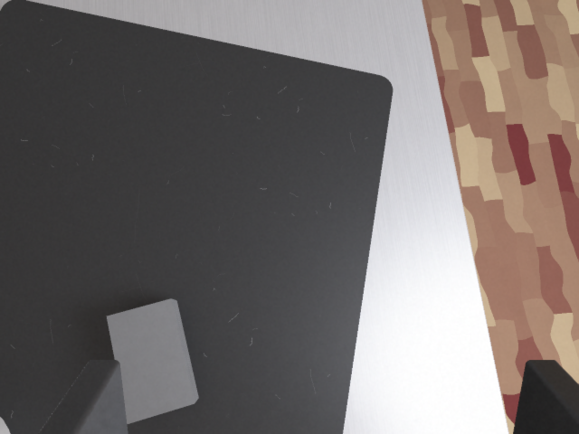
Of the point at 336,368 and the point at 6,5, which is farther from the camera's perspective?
the point at 6,5

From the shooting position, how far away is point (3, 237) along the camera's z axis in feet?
1.38

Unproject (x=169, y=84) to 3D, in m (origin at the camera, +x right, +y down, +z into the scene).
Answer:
(-0.124, -0.137, 0.470)

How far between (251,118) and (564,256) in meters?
1.05

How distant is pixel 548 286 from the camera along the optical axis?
3.795ft

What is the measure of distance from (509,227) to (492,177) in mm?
139

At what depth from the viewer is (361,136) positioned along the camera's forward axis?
0.47 metres

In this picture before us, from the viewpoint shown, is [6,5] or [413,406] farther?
[6,5]

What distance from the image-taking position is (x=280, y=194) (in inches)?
17.77

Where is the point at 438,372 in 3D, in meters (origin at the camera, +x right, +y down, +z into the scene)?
(0.139, 0.146, 0.425)

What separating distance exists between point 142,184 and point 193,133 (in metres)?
0.07

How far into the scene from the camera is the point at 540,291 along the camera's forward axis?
115.2 cm

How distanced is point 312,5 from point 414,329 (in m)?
0.36

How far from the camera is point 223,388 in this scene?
406 millimetres

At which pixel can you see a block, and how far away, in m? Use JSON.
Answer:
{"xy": [152, 360], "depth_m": 0.377}

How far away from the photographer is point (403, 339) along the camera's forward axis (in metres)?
0.43

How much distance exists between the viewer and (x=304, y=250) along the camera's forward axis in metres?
0.44

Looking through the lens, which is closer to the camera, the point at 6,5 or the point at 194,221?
the point at 194,221
